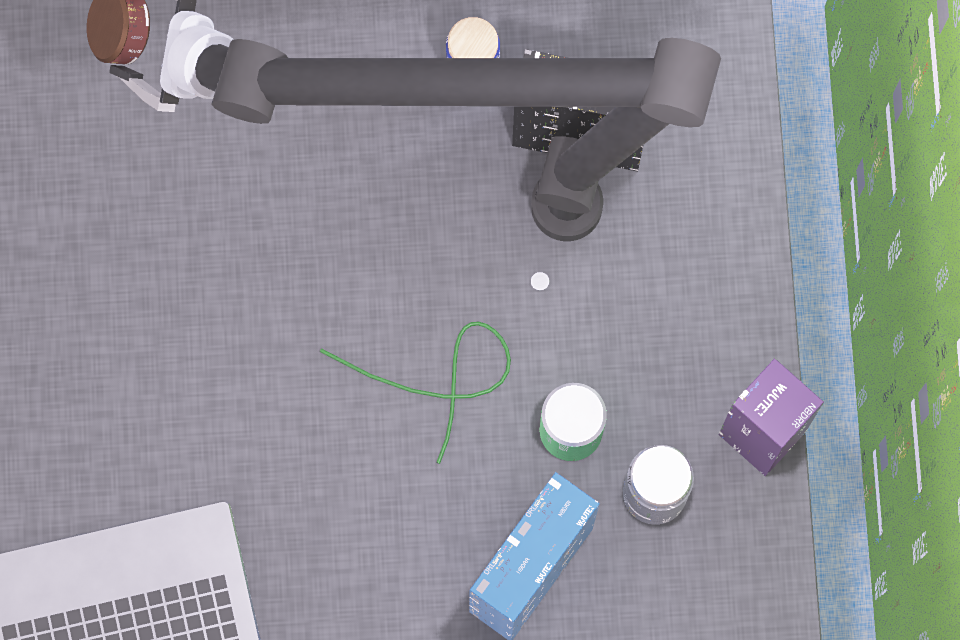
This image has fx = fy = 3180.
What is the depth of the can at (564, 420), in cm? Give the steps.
Real span ≈ 7.0 cm
Opposite edges: (541, 416), (603, 427)
Span in pixels = sqrt((603 - 541)^2 + (427 - 416)^2) = 63 px
Distance = focal length * real span / span in pixels = 3180 * 7.0 / 63 = 353.3 cm
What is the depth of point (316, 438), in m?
3.716
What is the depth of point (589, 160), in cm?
345.7
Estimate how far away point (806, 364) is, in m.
4.587
